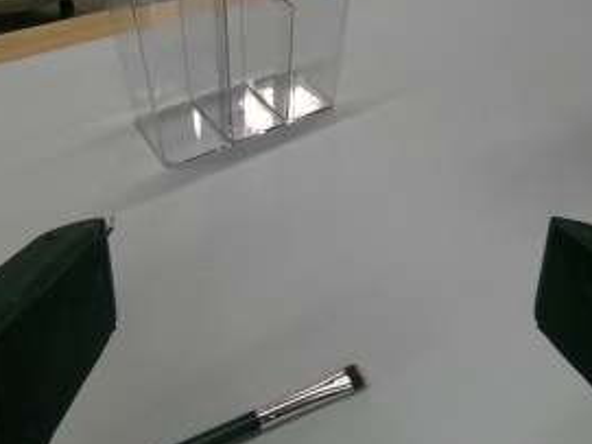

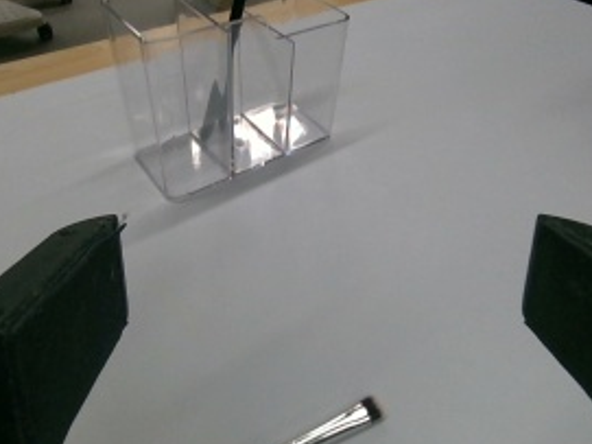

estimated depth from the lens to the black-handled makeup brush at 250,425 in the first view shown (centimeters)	18
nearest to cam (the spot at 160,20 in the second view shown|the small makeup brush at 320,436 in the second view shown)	small makeup brush at 320,436 in the second view shown
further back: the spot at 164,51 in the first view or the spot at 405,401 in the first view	spot at 164,51 in the first view
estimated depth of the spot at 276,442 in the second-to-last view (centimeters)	18
